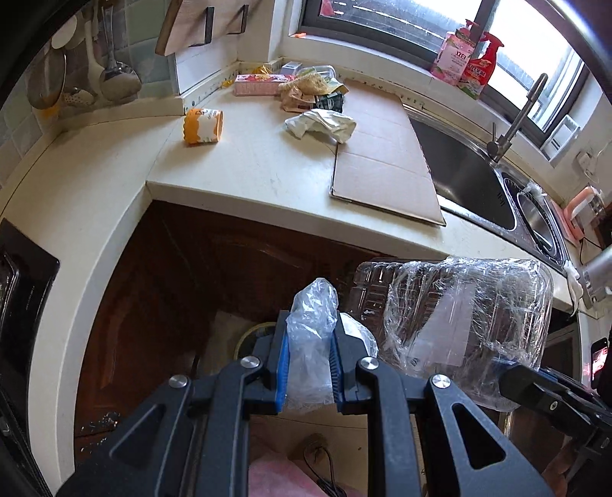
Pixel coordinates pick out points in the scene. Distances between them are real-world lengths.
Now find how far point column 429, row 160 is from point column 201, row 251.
67.3 centimetres
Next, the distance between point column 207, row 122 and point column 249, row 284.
36.3 centimetres
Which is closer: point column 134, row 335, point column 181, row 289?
point column 134, row 335
